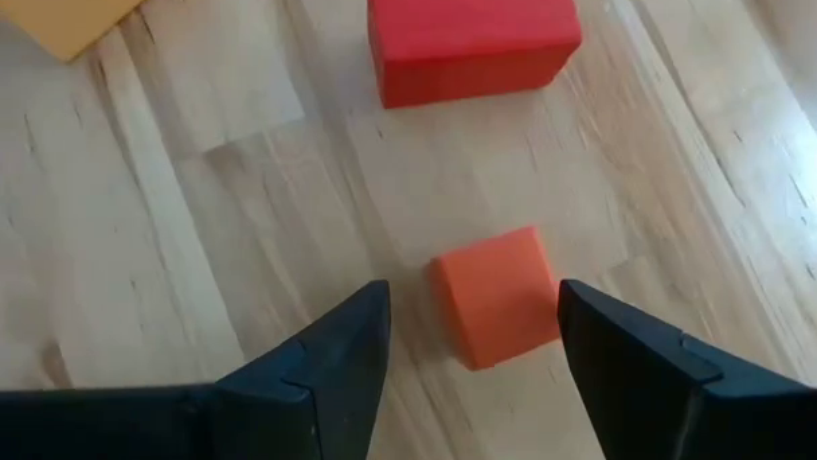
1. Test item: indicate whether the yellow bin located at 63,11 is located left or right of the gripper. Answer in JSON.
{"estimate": "left"}
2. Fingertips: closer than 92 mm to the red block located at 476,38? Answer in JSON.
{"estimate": true}
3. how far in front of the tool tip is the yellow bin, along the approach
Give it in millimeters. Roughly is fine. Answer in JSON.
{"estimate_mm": 42}
